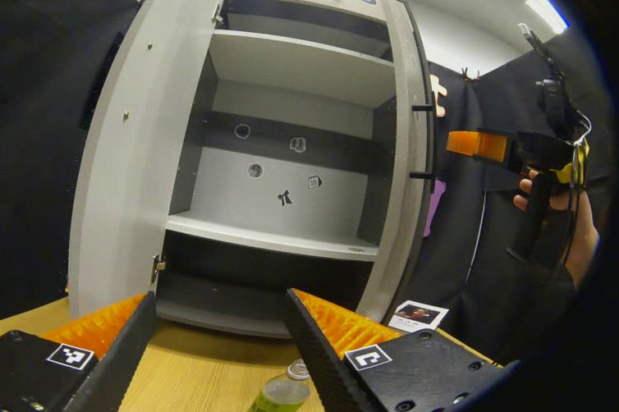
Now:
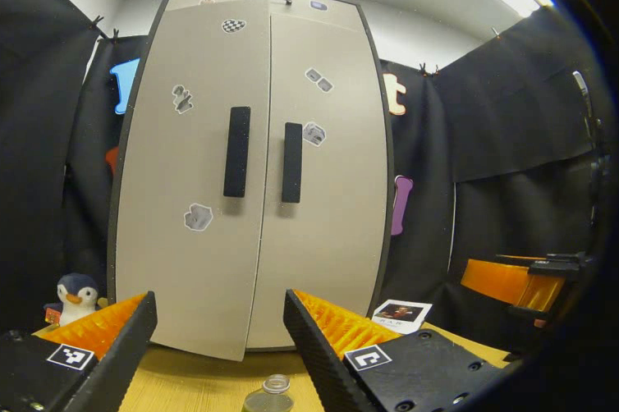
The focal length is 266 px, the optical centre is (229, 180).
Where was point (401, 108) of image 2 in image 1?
[442, 111]
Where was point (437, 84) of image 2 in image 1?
[477, 91]
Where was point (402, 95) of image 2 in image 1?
[443, 98]
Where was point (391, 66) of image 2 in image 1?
[434, 67]
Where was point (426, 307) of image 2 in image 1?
[443, 311]
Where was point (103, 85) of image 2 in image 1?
hidden
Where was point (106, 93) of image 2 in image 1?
hidden
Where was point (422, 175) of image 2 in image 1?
[455, 180]
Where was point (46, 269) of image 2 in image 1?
hidden
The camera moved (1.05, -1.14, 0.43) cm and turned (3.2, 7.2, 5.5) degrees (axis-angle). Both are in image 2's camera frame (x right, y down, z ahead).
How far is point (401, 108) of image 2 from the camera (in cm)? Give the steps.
Match in image 1: (442, 111)
Lens distortion: too large to triangulate
Depth by eye ≈ 99.4 cm
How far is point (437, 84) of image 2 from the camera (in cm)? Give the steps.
Match in image 1: (477, 91)
Lens distortion: too large to triangulate
Depth by eye ≈ 95.8 cm
